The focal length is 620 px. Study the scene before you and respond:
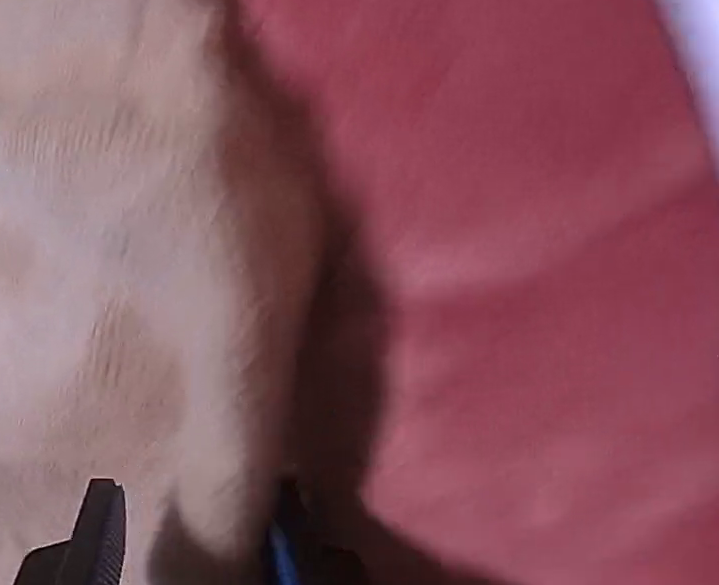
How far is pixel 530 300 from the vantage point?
0.351 feet

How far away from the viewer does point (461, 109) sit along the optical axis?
4.45 inches

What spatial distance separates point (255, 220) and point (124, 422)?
6.2cm

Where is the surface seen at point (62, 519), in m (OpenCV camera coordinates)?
(-0.084, 0.067, 0.156)

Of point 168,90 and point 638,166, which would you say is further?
point 168,90

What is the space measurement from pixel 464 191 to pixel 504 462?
49 millimetres

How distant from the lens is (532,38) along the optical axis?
0.337ft

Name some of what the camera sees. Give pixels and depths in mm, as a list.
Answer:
- cover (502,136): 109 mm

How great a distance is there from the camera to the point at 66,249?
16.8 cm

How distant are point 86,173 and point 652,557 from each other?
0.165 metres

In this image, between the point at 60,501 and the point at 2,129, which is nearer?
the point at 60,501

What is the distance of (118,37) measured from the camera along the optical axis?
16.5 centimetres

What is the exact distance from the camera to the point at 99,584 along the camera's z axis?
8.7 cm

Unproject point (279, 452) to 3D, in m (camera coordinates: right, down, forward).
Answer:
(-0.015, 0.032, 0.120)

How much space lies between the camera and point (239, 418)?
11.8 centimetres

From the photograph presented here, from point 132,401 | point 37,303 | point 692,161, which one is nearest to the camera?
point 692,161

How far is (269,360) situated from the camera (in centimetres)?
12.1

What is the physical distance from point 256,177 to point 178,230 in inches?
0.85
